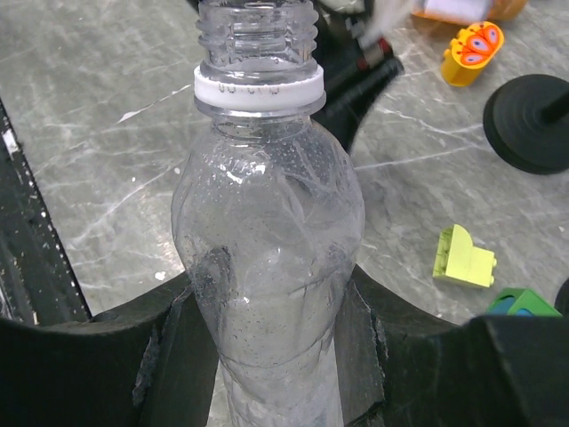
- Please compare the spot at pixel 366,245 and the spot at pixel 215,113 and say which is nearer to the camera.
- The spot at pixel 215,113.
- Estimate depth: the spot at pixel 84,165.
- 0.364 meters.
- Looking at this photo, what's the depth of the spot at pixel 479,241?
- 0.338 meters.
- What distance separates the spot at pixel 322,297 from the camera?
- 0.094 meters.
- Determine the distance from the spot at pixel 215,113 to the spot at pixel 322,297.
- 0.054 meters.
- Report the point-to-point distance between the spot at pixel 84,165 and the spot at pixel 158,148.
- 0.080 meters.
